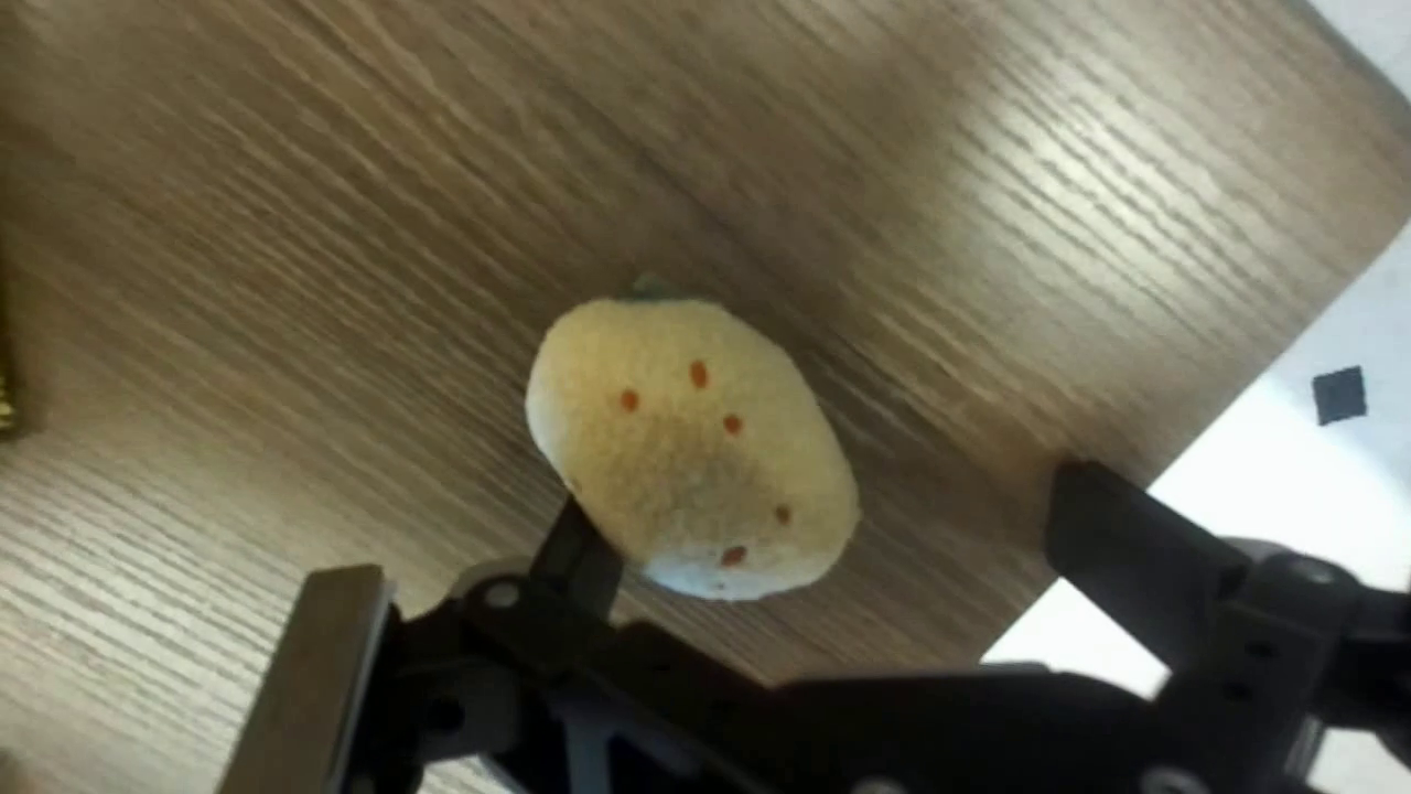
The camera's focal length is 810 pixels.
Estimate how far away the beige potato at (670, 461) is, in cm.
13.3
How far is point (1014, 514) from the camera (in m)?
0.16
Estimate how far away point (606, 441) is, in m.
0.13
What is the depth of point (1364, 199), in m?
0.14
